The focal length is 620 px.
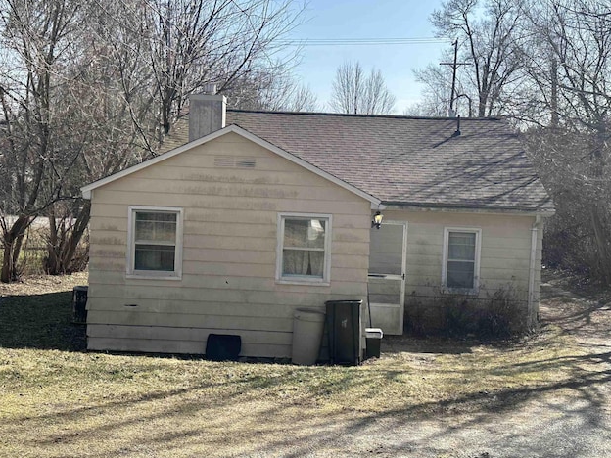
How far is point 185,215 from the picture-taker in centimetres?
1067

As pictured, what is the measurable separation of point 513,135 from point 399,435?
40.3 feet

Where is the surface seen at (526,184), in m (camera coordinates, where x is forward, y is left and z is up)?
(13.71, -4.86, 0.98)

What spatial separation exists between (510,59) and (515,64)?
600 cm

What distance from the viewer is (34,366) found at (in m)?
7.70

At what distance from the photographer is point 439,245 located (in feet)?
42.9

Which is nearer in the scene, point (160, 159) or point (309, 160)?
point (160, 159)

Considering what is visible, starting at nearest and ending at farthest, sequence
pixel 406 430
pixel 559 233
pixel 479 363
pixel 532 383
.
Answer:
1. pixel 406 430
2. pixel 532 383
3. pixel 479 363
4. pixel 559 233

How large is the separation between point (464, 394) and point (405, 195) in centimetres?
619

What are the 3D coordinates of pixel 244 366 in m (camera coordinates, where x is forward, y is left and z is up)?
(8.47, 0.83, -1.87)

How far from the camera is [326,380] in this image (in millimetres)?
7788

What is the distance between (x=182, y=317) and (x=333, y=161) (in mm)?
5656

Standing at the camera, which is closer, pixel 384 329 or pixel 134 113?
pixel 384 329

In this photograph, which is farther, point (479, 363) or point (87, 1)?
point (87, 1)

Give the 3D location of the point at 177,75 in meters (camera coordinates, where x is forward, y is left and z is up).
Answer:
(16.97, 3.47, 4.16)

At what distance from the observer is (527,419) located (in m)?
6.49

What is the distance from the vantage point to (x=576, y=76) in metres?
18.6

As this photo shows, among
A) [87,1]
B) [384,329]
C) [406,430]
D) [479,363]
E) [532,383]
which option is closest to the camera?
[406,430]

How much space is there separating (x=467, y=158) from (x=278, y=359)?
7437mm

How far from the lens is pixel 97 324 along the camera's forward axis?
35.2 ft

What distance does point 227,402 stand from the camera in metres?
6.53

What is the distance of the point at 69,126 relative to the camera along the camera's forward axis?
51.1 ft

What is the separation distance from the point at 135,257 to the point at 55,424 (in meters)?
5.43
